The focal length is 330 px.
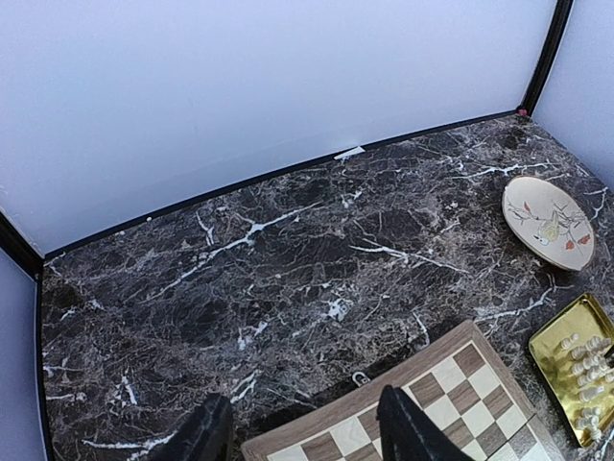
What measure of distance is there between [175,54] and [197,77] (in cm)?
4.5

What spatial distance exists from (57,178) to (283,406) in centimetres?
42.5

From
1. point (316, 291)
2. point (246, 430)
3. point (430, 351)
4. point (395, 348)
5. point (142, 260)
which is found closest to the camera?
point (246, 430)

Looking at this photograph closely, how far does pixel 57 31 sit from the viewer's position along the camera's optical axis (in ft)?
0.819

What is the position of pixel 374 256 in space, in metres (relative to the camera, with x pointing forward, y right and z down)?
(0.428, 0.100, 0.033)

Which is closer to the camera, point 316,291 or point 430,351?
point 430,351

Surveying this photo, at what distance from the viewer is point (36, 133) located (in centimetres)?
32.1

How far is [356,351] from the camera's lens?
35.0 centimetres

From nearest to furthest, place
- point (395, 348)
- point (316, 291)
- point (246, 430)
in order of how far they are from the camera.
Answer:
point (246, 430), point (395, 348), point (316, 291)

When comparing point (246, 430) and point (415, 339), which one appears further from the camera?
point (415, 339)

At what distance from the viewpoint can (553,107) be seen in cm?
65.7

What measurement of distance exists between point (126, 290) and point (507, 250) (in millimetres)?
549

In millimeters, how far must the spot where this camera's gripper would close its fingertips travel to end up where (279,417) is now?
256

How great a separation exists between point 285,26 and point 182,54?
0.449 feet

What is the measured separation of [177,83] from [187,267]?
0.796 ft

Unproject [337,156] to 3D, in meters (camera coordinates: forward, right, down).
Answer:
(0.573, 0.068, -0.134)

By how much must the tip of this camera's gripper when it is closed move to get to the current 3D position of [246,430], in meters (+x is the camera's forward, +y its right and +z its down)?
(0.204, -0.057, 0.152)

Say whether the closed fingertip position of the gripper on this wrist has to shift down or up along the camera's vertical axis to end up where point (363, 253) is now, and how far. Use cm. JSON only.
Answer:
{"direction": "up", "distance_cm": 2.6}

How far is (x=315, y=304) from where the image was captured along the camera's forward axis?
388 mm

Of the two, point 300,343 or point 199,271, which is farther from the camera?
point 199,271

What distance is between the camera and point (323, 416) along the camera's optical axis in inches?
11.20

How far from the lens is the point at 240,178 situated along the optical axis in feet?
1.759

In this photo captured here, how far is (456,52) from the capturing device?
509 millimetres

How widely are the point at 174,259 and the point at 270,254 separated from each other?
0.439ft

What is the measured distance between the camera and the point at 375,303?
0.387m

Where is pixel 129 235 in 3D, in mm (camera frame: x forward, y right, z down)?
(457, -258, 6)

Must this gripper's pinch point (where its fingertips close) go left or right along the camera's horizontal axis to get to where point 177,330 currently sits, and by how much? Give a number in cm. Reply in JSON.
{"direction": "left", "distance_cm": 14.9}
